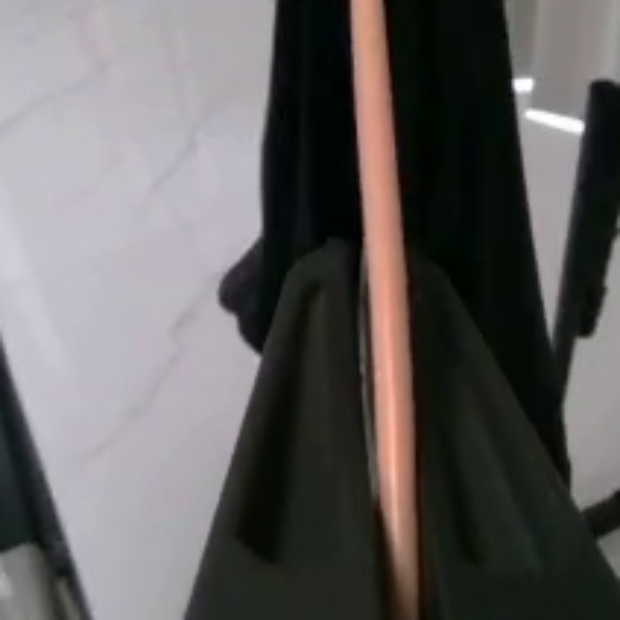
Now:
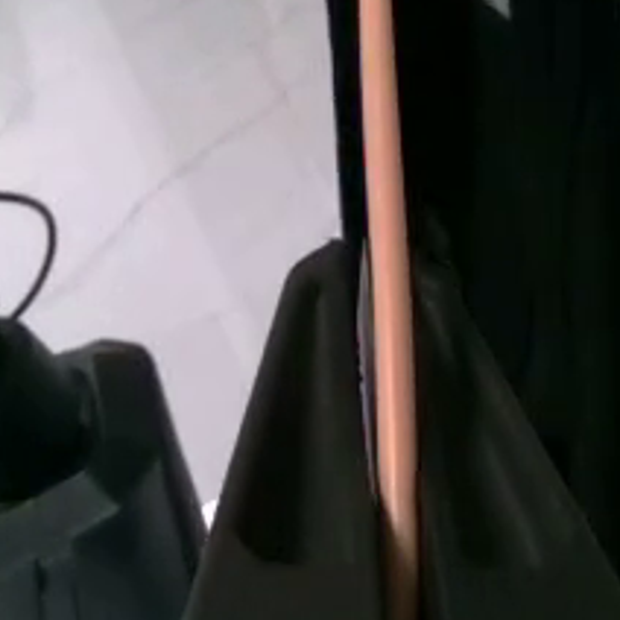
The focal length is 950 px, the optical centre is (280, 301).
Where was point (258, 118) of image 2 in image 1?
[77, 86]
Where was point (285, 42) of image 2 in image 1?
[108, 13]
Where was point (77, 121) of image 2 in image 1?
out of view
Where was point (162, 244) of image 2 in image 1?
out of view
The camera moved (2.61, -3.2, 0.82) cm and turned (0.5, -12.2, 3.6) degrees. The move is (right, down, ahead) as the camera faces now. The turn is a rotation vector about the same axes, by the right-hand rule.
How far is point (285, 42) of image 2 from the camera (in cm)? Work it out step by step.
In image 1: (108, 13)
Lens distortion: small
With the camera's turn undone = (108, 13) rotated by (-0.5, 12.2, -3.6) degrees = (295, 32)
Shift in x = 295 - 285 = 10 px
Pixels from centre = 295 - 280 = 15 px
Depth = (focal length * move right - pixels from centre * move ahead) / shift = (950 * 2.61 - 15 * 0.82) / 10 = (2479.5 - 12.3) / 10 = 2467.2 / 10 = 246.7 cm
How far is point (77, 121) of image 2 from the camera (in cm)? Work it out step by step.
In image 1: out of view, so can't triangulate
Depth by eye: about 252.8 cm
